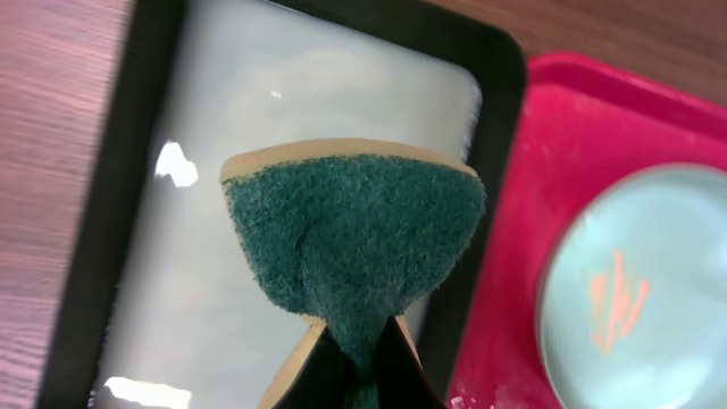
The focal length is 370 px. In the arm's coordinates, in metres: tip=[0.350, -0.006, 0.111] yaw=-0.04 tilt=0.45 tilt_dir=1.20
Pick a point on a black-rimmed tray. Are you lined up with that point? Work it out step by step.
Black-rimmed tray: at (194, 125)
Spot straight below the gripper: (360, 336)
Offset right in the picture ≈ -0.075 m
Offset up in the picture ≈ 0.073 m
Picture right, in the arm's axes = (cos(yaw), sin(yaw)) = (cos(-0.04), sin(-0.04)) = (0.999, -0.040)
Picture up, in the arm's axes = (-sin(yaw), cos(yaw)) = (0.040, 0.999)
Move = offset right × picture right + offset up × picture up = -0.075 × (0.999, -0.040) + 0.073 × (0.040, 0.999) = (-0.072, 0.076) m
Goal = tip + move = (0.350, -0.006) + (-0.072, 0.076) = (0.278, 0.070) m
Distance to move = √((-0.072)² + 0.076²) = 0.105 m
Lined up (within 0.02 m)? 0.105 ≥ 0.02, so no
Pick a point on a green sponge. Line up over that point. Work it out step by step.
Green sponge: at (353, 227)
Spot straight below the gripper: (360, 336)
Offset right in the picture ≈ -0.003 m
Offset up in the picture ≈ 0.029 m
Picture right, in the arm's axes = (cos(yaw), sin(yaw)) = (cos(-0.04), sin(-0.04)) = (0.999, -0.040)
Picture up, in the arm's axes = (-sin(yaw), cos(yaw)) = (0.040, 0.999)
Move = offset right × picture right + offset up × picture up = -0.003 × (0.999, -0.040) + 0.029 × (0.040, 0.999) = (-0.002, 0.029) m
Goal = tip + move = (0.350, -0.006) + (-0.002, 0.029) = (0.348, 0.023) m
Distance to move = √((-0.002)² + 0.029²) = 0.029 m
Lined up before the move (within 0.02 m)? 0.029 ≥ 0.02, so no
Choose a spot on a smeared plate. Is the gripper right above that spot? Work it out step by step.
Smeared plate: at (636, 283)
Spot straight below the gripper: (360, 336)
Offset right in the picture ≈ 0.208 m
Offset up in the picture ≈ -0.022 m (measured parallel to the ground, though from here the point appears above the landing spot)
Picture right, in the arm's axes = (cos(yaw), sin(yaw)) = (cos(-0.04), sin(-0.04)) = (0.999, -0.040)
Picture up, in the arm's axes = (-sin(yaw), cos(yaw)) = (0.040, 0.999)
Move = offset right × picture right + offset up × picture up = 0.208 × (0.999, -0.040) + (-0.022) × (0.040, 0.999) = (0.207, -0.030) m
Goal = tip + move = (0.350, -0.006) + (0.207, -0.030) = (0.557, -0.036) m
Distance to move = √(0.207² + (-0.030)²) = 0.209 m
Lined up (within 0.02 m)? 0.209 ≥ 0.02, so no
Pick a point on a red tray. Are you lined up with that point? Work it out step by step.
Red tray: at (534, 159)
Spot straight below the gripper: (360, 336)
Offset right in the picture ≈ 0.129 m
Offset up in the picture ≈ 0.060 m
Picture right, in the arm's axes = (cos(yaw), sin(yaw)) = (cos(-0.04), sin(-0.04)) = (0.999, -0.040)
Picture up, in the arm's axes = (-sin(yaw), cos(yaw)) = (0.040, 0.999)
Move = offset right × picture right + offset up × picture up = 0.129 × (0.999, -0.040) + 0.060 × (0.040, 0.999) = (0.131, 0.055) m
Goal = tip + move = (0.350, -0.006) + (0.131, 0.055) = (0.481, 0.049) m
Distance to move = √(0.131² + 0.055²) = 0.142 m
Lined up (within 0.02 m)? 0.142 ≥ 0.02, so no
